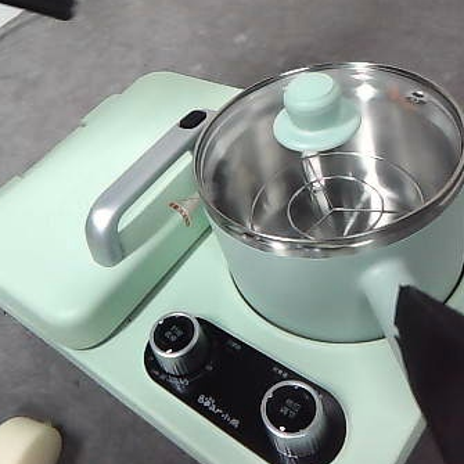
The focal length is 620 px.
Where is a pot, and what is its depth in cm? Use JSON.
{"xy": [331, 168], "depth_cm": 39.1}
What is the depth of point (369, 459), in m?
0.319
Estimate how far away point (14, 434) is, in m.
0.409
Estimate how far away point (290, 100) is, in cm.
35.1
